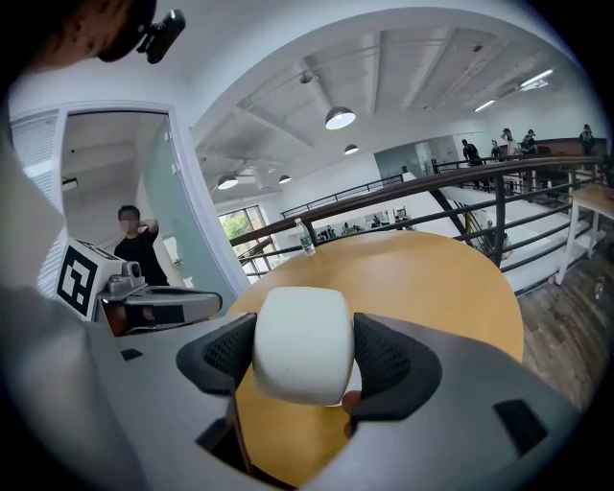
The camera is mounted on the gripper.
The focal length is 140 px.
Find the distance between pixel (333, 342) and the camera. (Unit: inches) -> 2.5
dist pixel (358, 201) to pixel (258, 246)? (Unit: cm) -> 577.2
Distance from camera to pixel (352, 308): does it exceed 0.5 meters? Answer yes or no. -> no
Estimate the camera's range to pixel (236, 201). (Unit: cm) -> 488.2
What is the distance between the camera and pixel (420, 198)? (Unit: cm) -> 388.1
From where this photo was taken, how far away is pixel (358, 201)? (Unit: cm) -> 81.1
